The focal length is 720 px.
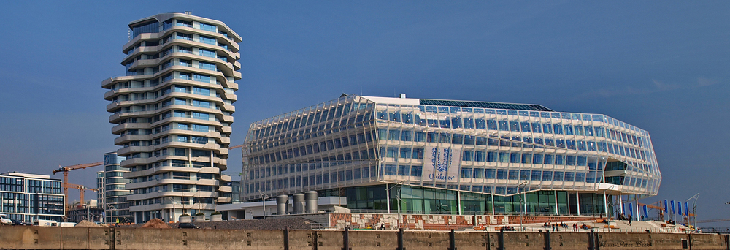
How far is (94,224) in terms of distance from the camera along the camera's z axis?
73.7m

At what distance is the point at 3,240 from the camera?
5075 centimetres

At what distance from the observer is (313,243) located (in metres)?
61.2

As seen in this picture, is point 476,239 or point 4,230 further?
point 476,239

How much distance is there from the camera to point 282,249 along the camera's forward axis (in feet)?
196

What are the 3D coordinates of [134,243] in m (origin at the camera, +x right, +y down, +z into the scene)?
(-17.58, 9.05, 54.94)

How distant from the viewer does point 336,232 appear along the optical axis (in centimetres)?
6228

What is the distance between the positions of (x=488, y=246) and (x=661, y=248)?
2405cm

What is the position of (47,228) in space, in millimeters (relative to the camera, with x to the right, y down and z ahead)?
(-23218, 7561, 52688)

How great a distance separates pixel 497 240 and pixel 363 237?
14454 millimetres

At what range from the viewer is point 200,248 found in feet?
186

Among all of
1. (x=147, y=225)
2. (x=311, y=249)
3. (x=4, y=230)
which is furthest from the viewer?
(x=147, y=225)

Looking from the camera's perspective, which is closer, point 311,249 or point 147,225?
point 311,249

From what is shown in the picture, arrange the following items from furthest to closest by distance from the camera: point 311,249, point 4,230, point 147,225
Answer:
point 147,225
point 311,249
point 4,230

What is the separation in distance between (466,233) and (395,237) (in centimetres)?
768

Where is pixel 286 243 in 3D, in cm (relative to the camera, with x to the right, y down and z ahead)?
(-652, 986, 5981)

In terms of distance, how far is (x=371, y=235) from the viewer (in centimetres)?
6347

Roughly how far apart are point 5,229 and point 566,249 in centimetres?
5067

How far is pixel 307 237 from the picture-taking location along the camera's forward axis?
61031 millimetres

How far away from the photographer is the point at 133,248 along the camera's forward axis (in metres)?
54.8

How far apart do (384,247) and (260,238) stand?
11.4m

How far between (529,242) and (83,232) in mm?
40930

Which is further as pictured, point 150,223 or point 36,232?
point 150,223
